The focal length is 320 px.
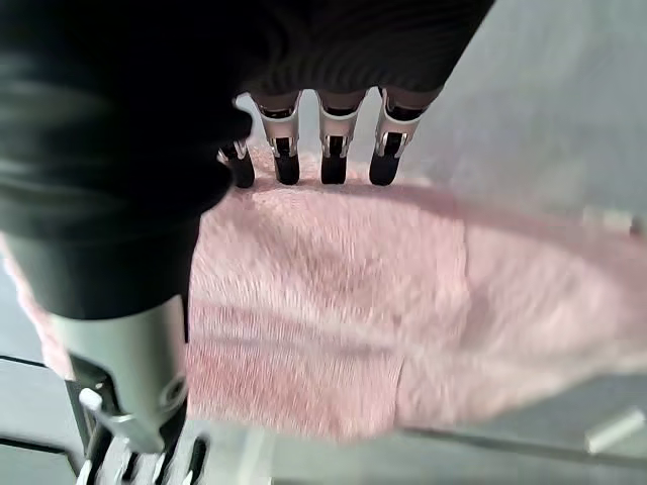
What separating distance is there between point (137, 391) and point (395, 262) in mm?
148

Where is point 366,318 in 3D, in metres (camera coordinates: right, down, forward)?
(0.033, 0.035, 0.182)

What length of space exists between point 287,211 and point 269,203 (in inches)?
0.42

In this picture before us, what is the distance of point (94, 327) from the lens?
0.213ft

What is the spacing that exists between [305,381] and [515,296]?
141 millimetres

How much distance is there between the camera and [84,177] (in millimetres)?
51

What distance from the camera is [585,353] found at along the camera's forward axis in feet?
0.724

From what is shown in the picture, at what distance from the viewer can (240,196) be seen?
0.186 m

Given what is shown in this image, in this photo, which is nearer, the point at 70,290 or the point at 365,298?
the point at 70,290

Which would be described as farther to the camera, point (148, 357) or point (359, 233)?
point (359, 233)

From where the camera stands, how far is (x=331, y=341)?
0.604ft

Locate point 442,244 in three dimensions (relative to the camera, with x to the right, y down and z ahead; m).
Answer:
(0.078, -0.008, 0.187)

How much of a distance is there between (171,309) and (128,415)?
3.1 cm

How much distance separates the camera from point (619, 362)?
0.238m

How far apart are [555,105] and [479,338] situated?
0.512ft

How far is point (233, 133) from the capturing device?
6.7 cm

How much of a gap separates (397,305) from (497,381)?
122 millimetres

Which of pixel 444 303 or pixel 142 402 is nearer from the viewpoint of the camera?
pixel 142 402

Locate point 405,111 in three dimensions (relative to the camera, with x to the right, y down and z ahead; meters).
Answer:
(0.035, -0.052, 0.114)

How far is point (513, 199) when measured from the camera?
0.786 feet

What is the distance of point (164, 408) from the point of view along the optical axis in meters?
0.083
